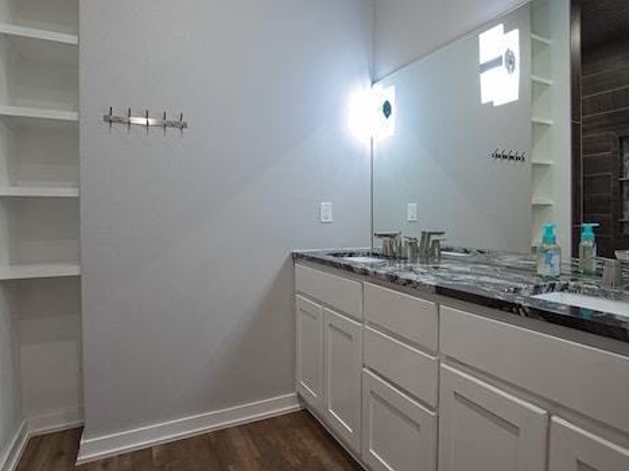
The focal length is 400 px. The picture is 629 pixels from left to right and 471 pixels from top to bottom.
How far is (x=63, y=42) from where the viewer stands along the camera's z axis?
1818mm

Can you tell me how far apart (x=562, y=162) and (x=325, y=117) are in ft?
4.37

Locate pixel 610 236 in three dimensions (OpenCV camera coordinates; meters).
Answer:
(1.03, 0.00, 1.34)

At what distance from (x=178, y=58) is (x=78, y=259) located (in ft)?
3.69

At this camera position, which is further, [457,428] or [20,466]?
[20,466]

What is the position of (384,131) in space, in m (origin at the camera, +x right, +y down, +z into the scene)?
(0.44, -0.66, 2.47)

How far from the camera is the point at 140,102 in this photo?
195 centimetres

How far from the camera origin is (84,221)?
188 centimetres

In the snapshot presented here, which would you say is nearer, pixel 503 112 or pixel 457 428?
pixel 457 428

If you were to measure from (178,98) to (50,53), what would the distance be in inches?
23.4

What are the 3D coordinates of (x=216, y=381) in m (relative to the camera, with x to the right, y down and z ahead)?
(-0.51, 0.77, 2.17)

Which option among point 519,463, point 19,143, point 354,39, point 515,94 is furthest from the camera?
point 354,39

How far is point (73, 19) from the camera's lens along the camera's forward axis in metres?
2.05

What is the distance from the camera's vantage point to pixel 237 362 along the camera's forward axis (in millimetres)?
2218

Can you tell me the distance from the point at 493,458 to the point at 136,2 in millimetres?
2321

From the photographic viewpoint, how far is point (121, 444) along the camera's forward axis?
1.96 meters

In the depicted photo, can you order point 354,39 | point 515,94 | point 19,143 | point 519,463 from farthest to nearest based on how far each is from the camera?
point 354,39
point 19,143
point 515,94
point 519,463

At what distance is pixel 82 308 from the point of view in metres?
1.90

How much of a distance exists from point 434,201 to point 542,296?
104 cm

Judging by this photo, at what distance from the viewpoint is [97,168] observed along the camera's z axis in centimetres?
189

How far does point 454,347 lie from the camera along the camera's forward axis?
116 cm

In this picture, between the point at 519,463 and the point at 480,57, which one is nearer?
the point at 519,463

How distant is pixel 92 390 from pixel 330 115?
1.88 meters
